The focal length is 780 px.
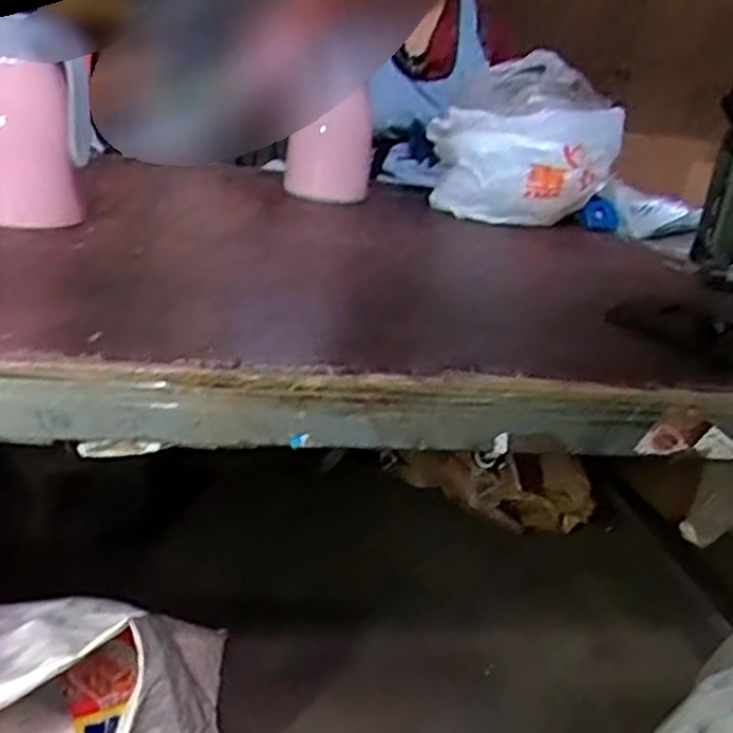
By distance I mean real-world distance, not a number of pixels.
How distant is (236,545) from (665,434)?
0.992 m

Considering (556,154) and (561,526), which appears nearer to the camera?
(556,154)

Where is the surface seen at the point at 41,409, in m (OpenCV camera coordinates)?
(-0.237, 0.031, 0.567)

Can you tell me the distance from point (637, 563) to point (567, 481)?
27.2 centimetres

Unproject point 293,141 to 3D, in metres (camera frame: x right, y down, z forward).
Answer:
(-0.122, -0.376, 1.294)

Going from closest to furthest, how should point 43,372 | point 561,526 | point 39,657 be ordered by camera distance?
1. point 43,372
2. point 39,657
3. point 561,526

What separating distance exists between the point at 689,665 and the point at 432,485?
0.681 meters

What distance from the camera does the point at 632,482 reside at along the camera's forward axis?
1.804m

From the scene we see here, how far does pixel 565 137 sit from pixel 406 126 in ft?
1.772

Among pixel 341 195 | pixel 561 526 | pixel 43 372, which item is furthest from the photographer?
pixel 561 526

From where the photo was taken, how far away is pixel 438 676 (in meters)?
1.289

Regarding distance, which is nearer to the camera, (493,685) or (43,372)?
(43,372)

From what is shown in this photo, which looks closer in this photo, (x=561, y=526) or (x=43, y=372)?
(x=43, y=372)

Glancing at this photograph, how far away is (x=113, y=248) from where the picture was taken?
2.844ft

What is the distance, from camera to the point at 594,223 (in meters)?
1.344

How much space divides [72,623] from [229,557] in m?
0.597

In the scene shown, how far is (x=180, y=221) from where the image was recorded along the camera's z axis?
1040mm

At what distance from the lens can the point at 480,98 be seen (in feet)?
4.427

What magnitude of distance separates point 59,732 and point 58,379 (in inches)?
26.23

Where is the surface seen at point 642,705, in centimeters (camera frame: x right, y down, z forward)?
(41.6, 51.0, 117.1)

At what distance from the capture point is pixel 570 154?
1250mm

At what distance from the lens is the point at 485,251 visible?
1142 mm

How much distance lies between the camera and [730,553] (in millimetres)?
1530
